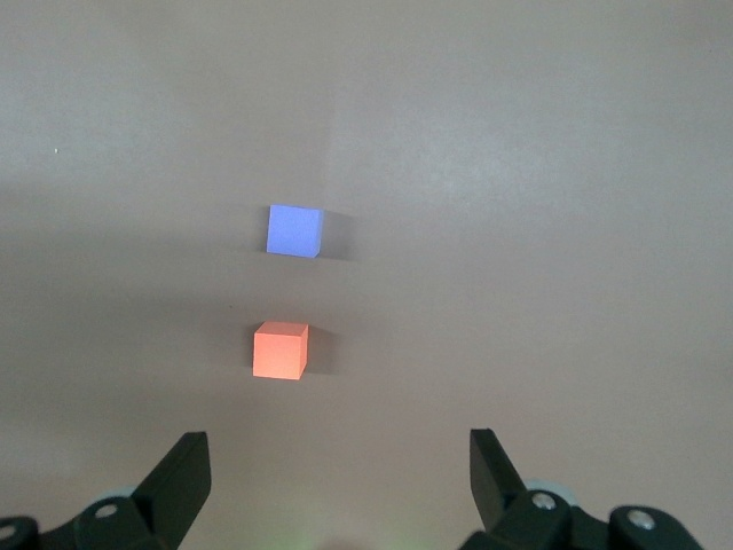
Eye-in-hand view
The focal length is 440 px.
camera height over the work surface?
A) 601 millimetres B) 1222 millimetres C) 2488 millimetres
A
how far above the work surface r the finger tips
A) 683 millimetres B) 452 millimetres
B
